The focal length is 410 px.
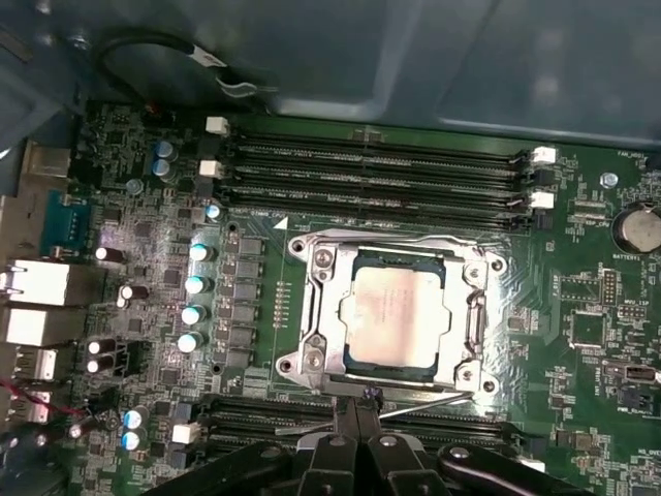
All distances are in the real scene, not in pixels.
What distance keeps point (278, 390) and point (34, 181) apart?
0.142 m

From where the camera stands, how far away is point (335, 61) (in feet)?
0.511

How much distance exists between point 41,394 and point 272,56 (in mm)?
171

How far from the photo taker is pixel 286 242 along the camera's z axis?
19.6cm

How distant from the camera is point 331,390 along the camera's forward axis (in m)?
0.188

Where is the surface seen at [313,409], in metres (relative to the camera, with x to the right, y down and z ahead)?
(-0.007, 0.071, 0.186)

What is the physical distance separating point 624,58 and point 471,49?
0.164 ft

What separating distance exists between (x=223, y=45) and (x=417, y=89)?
7.8 cm

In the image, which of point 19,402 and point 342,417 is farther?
point 19,402

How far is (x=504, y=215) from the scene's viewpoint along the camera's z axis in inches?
7.62

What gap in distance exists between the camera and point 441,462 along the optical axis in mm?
103

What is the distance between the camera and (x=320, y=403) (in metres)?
0.188

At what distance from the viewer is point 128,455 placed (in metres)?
0.188

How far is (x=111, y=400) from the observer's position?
186 mm

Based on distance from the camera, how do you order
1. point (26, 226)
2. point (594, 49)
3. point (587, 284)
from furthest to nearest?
point (587, 284), point (26, 226), point (594, 49)

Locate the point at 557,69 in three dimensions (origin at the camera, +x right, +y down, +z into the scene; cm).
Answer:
(8.1, -6.5, 14.4)

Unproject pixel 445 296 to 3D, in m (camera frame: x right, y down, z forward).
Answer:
(0.053, 0.019, 0.186)

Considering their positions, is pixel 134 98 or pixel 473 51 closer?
pixel 473 51

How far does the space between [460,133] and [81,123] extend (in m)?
0.187

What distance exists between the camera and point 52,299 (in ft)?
0.540

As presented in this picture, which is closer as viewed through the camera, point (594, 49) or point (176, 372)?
point (594, 49)

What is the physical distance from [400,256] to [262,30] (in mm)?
109

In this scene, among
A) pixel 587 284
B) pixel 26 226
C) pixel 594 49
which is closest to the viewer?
pixel 594 49
